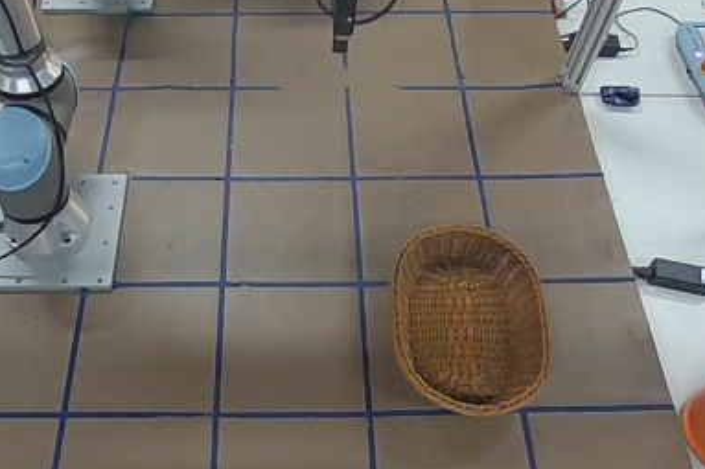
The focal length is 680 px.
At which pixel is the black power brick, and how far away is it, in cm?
(659, 271), 126.6 cm
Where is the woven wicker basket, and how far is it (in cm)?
(470, 302), 114.1 cm
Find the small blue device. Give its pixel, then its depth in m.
(615, 94), 1.495 m
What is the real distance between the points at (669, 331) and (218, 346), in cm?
80.8
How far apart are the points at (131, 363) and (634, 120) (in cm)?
118.8
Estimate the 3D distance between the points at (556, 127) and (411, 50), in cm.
36.1
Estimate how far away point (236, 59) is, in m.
1.466
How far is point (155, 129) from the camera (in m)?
1.363
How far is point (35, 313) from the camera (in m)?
1.155
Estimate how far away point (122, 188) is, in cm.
128.4
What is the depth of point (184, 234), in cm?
123.6
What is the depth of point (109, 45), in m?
1.493
